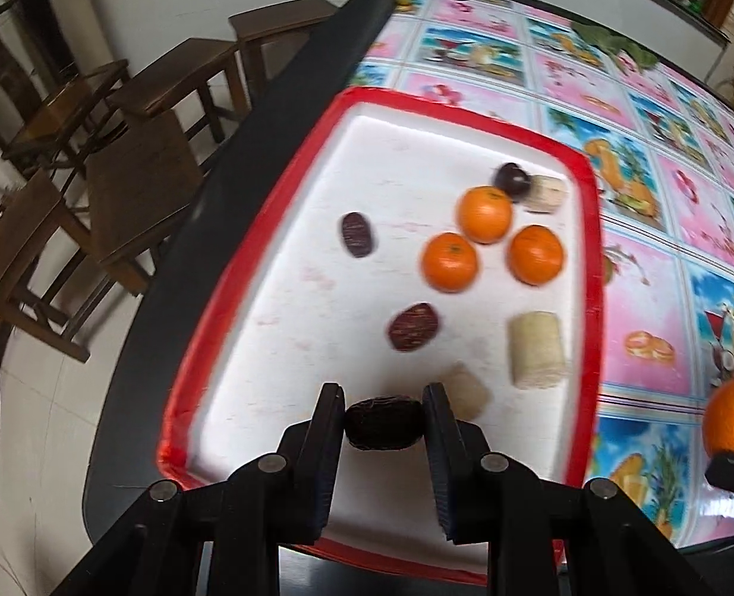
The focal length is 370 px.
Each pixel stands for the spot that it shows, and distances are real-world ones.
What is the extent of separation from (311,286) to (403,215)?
0.255 ft

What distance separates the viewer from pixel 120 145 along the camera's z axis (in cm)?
67.3

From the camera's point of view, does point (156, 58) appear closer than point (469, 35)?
No

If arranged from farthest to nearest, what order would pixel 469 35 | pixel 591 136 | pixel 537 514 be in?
1. pixel 469 35
2. pixel 591 136
3. pixel 537 514

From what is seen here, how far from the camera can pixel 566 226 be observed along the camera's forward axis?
240 mm

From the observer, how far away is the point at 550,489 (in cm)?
7.0

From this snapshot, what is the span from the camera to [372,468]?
0.172 m

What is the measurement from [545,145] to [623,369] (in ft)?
0.589

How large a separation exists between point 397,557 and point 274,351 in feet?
0.425

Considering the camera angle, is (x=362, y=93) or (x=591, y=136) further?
(x=591, y=136)

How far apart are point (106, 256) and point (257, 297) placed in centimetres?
54.6

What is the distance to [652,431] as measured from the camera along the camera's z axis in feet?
0.583

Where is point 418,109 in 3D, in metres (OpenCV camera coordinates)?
(0.040, -0.151, 0.263)

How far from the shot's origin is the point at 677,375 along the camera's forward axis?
193mm

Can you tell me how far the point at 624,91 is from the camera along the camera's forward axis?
352 millimetres

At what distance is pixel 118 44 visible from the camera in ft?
3.897

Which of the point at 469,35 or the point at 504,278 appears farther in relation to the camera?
the point at 469,35

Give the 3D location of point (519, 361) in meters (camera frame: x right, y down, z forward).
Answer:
(0.081, 0.034, 0.181)

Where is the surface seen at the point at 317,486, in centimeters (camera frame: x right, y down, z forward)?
(-1.2, 4.3, 7.5)

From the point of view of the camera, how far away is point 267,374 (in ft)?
0.629

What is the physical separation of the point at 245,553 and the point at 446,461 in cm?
5.2

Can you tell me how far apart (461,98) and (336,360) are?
0.270 meters

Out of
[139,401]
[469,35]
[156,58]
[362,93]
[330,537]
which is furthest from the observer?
[156,58]
